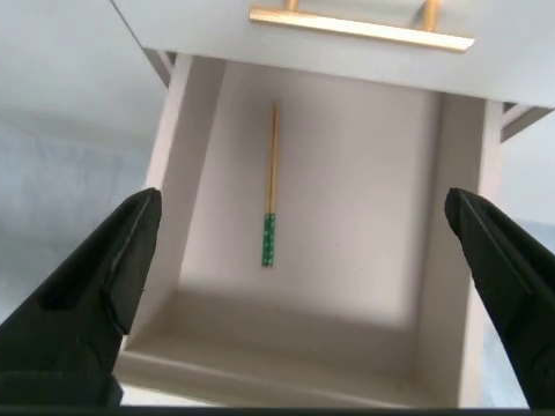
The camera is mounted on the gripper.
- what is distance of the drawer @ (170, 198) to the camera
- 43.5 cm.
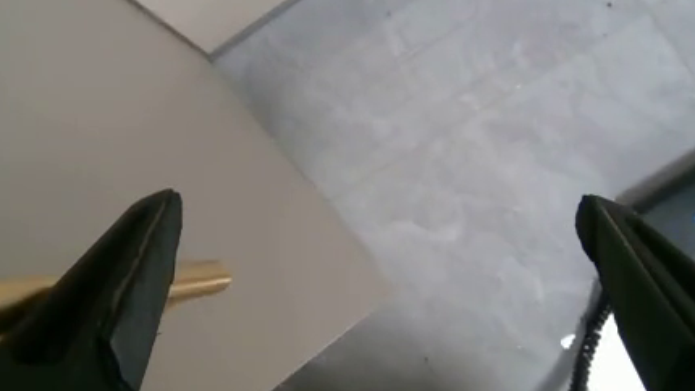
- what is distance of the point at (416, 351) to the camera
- 71.0 cm.
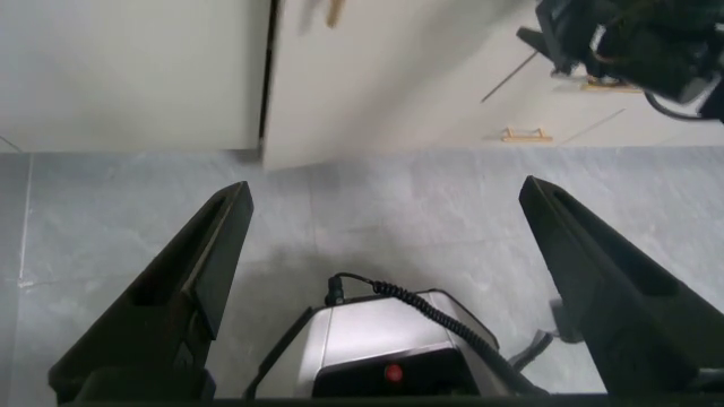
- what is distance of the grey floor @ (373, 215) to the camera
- 92.2 cm.
